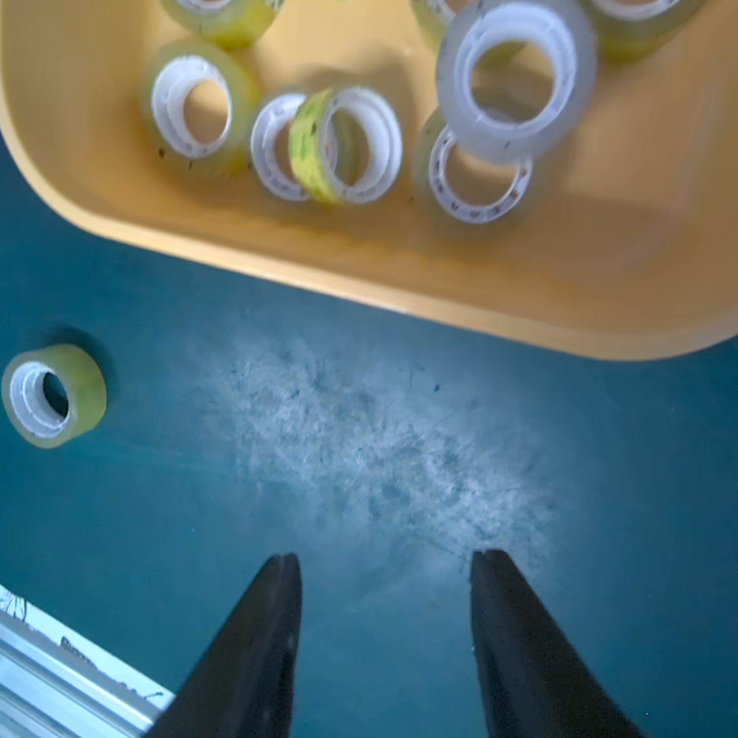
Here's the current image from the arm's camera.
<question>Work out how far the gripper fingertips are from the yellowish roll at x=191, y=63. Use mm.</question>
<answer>My estimate: 190 millimetres.</answer>
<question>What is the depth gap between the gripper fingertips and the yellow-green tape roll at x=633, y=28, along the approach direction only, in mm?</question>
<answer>109 millimetres forward.</answer>
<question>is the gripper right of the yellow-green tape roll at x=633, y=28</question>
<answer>no</answer>
